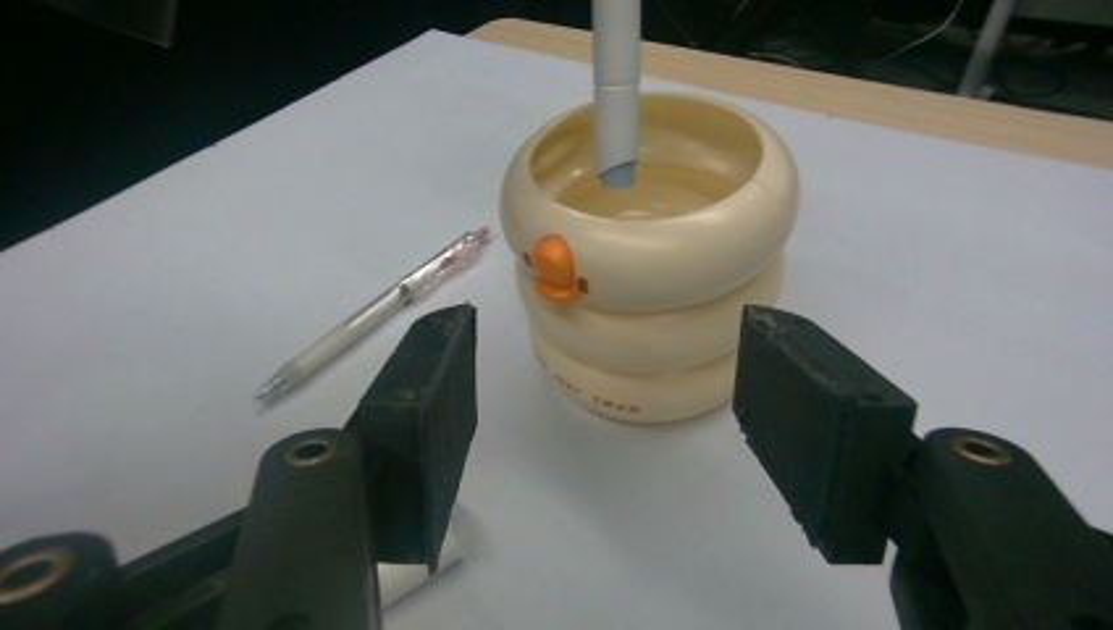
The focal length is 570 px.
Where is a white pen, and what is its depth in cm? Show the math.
Location: (452, 258)
Edges: (259, 397), (487, 234)
Span in pixels = √((487 - 259)² + (397 - 234)²) = 280 px
Actual span ≈ 14.3 cm
Distance = focal length · actual span / span in pixels = 570 · 14.3 / 280 = 29.1 cm
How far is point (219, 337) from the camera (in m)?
0.303
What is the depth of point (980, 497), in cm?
5.9
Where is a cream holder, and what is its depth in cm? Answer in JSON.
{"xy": [647, 258], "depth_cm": 16.5}
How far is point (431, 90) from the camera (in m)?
0.475
